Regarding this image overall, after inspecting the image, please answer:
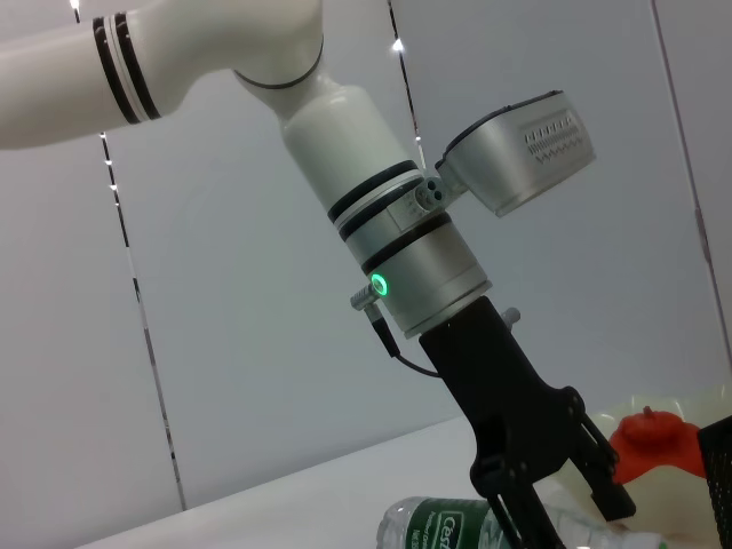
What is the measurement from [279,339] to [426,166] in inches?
12.37

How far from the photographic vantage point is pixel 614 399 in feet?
2.426

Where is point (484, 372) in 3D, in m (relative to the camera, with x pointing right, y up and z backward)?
(0.057, -0.050, -0.357)

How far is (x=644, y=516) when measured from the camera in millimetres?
462

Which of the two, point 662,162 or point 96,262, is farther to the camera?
point 96,262

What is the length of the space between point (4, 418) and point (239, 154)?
1.316ft

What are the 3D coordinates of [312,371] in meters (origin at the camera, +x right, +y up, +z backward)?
(-0.079, -0.122, -0.890)

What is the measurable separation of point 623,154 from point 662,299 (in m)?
0.142

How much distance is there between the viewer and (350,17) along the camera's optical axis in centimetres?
93.7

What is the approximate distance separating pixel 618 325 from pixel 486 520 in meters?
0.363

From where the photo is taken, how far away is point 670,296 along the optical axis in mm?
653

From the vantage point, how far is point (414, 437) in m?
0.899

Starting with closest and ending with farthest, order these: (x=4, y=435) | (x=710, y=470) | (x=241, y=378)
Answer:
(x=710, y=470)
(x=4, y=435)
(x=241, y=378)

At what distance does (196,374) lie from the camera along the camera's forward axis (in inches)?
33.05

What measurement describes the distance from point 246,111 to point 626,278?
0.498 meters

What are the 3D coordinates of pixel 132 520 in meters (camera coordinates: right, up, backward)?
(-0.278, -0.281, -0.803)

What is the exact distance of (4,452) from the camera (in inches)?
29.86

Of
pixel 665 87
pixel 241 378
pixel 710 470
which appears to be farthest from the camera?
pixel 241 378

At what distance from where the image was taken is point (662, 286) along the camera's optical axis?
25.93 inches

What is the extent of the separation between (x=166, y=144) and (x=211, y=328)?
229 mm

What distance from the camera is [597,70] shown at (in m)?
0.677

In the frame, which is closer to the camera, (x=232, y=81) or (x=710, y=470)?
(x=710, y=470)

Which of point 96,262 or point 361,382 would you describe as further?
point 361,382
